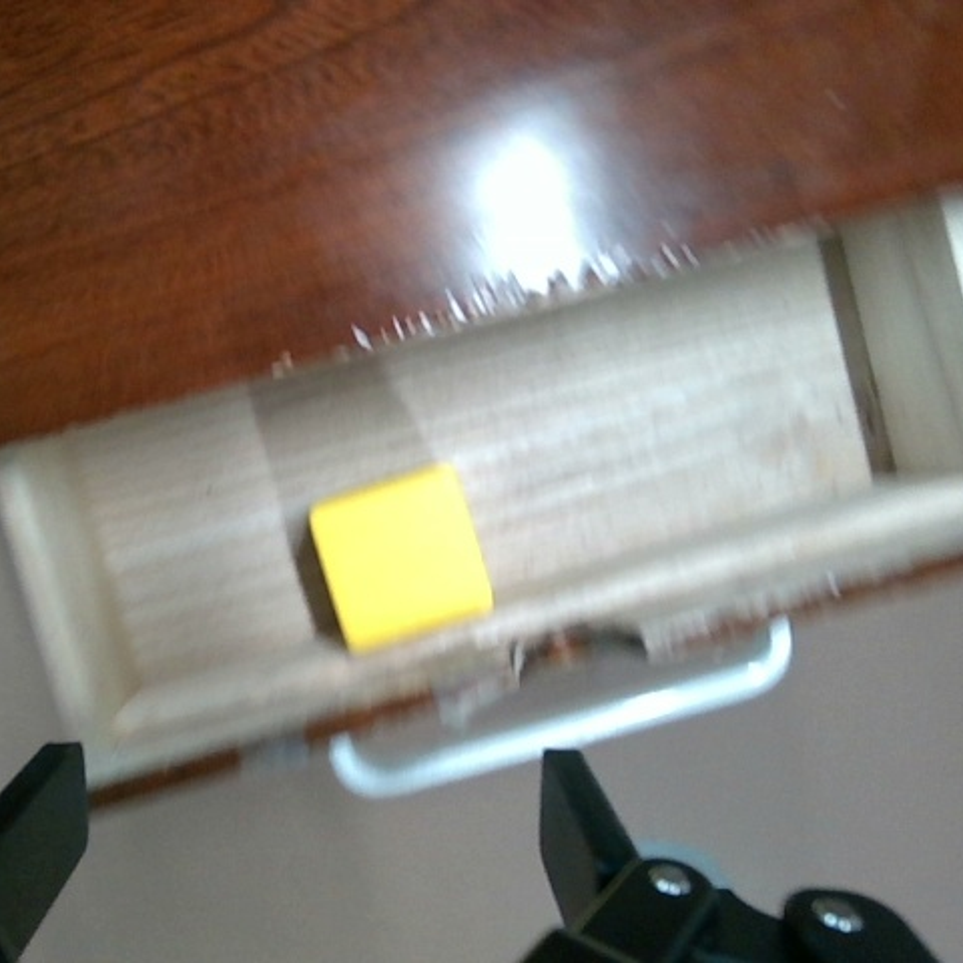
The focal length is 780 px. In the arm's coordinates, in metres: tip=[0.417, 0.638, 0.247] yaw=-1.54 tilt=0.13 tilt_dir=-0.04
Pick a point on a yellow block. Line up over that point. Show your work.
Yellow block: at (400, 556)
Going straight down, the gripper lands at: (334, 675)
Error right in the picture ≈ 0.021 m
Error up in the picture ≈ 0.037 m
Picture right, in the arm's axes = (cos(yaw), sin(yaw)) = (cos(-1.54), sin(-1.54)) = (0.031, -1.000)
Picture up, in the arm's axes = (-sin(yaw), cos(yaw)) = (1.000, 0.031)
Move = error right × picture right + error up × picture up = 0.021 × (0.031, -1.000) + 0.037 × (1.000, 0.031) = (0.038, -0.020) m
Target = tip + move = (0.417, 0.638) + (0.038, -0.020) = (0.455, 0.618) m
Distance to move = √(0.038² + (-0.020)²) = 0.043 m
Already lined up (within 0.02 m)? 0.043 ≥ 0.02, so no
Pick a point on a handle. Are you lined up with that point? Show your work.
Handle: at (703, 683)
Going straight down, the gripper lands at: (334, 675)
Error right in the picture ≈ 0.128 m
Error up in the picture ≈ -0.011 m
Picture right, in the arm's axes = (cos(yaw), sin(yaw)) = (cos(-1.54), sin(-1.54)) = (0.031, -1.000)
Picture up, in the arm's axes = (-sin(yaw), cos(yaw)) = (1.000, 0.031)
Move = error right × picture right + error up × picture up = 0.128 × (0.031, -1.000) + (-0.011) × (1.000, 0.031) = (-0.007, -0.128) m
Target = tip + move = (0.417, 0.638) + (-0.007, -0.128) = (0.410, 0.510) m
Distance to move = √((-0.007)² + (-0.128)²) = 0.128 m
Lined up (within 0.02 m)? 0.128 ≥ 0.02, so no
